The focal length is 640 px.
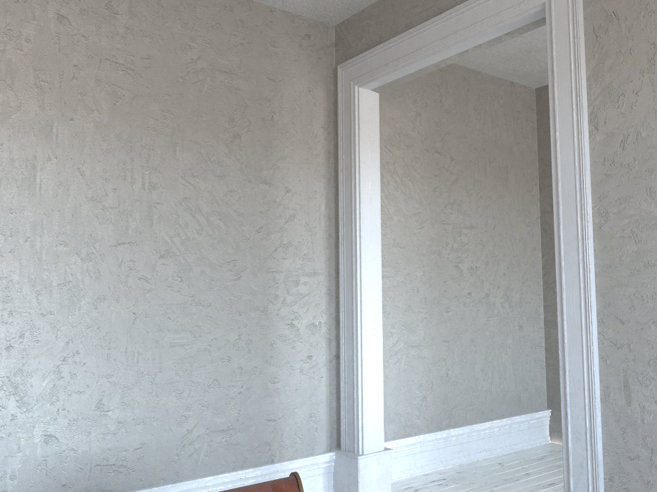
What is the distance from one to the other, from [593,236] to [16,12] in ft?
10.3

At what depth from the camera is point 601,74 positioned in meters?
2.84

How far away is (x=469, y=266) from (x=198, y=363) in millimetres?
2456

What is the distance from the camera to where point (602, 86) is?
9.32ft

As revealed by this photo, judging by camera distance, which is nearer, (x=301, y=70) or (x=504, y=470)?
(x=301, y=70)

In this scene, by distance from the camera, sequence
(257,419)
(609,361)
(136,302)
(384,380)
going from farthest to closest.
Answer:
(384,380) → (257,419) → (136,302) → (609,361)

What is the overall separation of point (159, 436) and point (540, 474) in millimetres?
2771

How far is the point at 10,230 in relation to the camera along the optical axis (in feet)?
11.0

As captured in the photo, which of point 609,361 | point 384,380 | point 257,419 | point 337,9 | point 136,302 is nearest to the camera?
point 609,361

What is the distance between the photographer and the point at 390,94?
491cm

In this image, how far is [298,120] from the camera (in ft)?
14.5

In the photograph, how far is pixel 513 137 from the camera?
5.74 metres

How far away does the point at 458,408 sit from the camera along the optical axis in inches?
200

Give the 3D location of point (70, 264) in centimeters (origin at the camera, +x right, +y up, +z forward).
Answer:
(-137, -10, 351)

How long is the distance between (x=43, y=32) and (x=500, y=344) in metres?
4.08

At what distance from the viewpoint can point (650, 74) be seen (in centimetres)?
265

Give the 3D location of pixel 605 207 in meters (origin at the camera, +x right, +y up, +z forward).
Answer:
(1.25, 0.17, 2.80)

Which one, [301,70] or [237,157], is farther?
[301,70]

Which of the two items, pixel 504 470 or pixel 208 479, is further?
pixel 504 470

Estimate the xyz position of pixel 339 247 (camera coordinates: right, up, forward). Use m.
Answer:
(0.08, -0.01, 4.43)

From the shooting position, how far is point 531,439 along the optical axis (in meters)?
5.55

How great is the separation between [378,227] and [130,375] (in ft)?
6.01

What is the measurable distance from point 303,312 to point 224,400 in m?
0.77
